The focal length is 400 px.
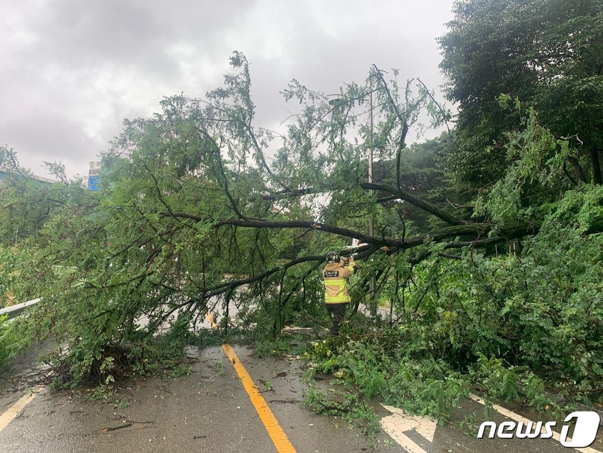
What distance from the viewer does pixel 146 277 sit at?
5375 mm

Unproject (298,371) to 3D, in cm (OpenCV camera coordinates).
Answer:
(-4, 199, 547)

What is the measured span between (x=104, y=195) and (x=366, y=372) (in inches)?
175

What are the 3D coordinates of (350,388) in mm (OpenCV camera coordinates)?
(580, 1917, 4734)

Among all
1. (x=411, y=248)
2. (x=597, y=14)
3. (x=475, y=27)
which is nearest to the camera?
(x=411, y=248)

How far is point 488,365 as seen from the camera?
417 centimetres

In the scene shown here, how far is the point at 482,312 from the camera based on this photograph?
512 centimetres

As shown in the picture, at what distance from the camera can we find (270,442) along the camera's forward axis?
11.0 ft

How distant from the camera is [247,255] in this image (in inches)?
311

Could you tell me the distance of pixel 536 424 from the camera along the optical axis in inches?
145

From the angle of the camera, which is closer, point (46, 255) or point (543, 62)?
point (46, 255)

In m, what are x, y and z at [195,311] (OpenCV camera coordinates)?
(-1.97, 1.59, 7.43)

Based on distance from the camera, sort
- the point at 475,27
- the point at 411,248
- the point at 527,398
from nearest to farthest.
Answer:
1. the point at 527,398
2. the point at 411,248
3. the point at 475,27

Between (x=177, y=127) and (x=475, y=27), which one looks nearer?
(x=177, y=127)

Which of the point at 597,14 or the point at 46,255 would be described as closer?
the point at 46,255

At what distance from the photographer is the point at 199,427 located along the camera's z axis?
365 cm

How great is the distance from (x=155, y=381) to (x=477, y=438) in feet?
12.2

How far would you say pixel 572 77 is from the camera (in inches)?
505

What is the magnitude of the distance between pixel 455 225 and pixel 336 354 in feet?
12.2

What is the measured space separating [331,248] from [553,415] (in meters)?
4.28

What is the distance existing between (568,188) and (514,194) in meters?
2.47

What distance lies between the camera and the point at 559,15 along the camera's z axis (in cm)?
1446

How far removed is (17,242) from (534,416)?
709cm
